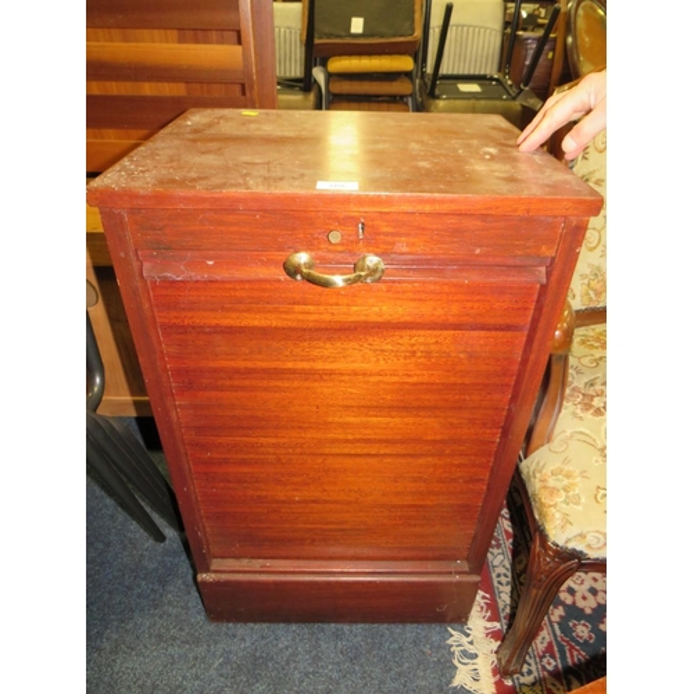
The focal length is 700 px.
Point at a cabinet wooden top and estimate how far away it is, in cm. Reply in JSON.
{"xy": [342, 164], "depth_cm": 78.0}
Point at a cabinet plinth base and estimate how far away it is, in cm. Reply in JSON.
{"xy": [339, 597], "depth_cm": 106.0}
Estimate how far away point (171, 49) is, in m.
1.208
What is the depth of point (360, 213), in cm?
71.4
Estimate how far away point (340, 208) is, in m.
0.710
